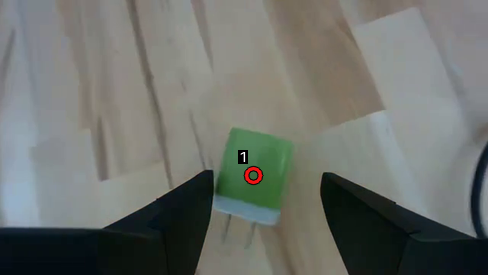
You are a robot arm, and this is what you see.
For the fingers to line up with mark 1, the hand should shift 0.007 metres to the left.
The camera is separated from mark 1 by 0.103 metres.
